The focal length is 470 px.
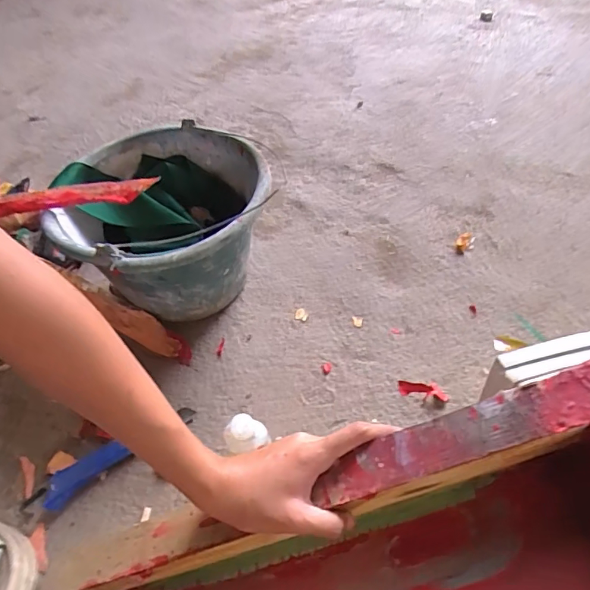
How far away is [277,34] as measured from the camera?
1231mm

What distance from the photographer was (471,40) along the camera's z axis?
1.070m

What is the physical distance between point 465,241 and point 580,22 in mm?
890

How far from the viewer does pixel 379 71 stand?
3.318 feet

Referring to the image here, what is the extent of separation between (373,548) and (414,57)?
101.0 centimetres

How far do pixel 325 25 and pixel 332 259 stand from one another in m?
0.859

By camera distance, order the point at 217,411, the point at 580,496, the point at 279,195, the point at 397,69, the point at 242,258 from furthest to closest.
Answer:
the point at 397,69, the point at 279,195, the point at 242,258, the point at 217,411, the point at 580,496

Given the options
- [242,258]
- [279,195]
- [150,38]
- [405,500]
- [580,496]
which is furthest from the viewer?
[150,38]

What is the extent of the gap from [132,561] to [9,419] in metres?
0.269

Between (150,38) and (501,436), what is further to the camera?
(150,38)

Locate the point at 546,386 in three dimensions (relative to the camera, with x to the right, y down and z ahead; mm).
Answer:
(166, 61, 310)

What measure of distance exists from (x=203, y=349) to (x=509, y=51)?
967 millimetres

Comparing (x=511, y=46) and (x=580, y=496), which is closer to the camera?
(x=580, y=496)

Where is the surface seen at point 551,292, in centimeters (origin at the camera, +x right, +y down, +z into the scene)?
(31.3, -0.3, 57.4)

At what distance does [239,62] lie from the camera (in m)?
1.083

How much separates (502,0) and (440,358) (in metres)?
1.222

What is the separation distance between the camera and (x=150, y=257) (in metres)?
0.455

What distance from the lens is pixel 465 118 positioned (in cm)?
85.1

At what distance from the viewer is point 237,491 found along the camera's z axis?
319 millimetres

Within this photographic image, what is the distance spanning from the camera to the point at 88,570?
37.7cm

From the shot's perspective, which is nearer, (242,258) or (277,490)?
(277,490)

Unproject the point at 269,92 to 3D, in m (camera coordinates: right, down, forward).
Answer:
(-0.053, -0.416, 0.965)

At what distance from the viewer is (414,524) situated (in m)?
0.330
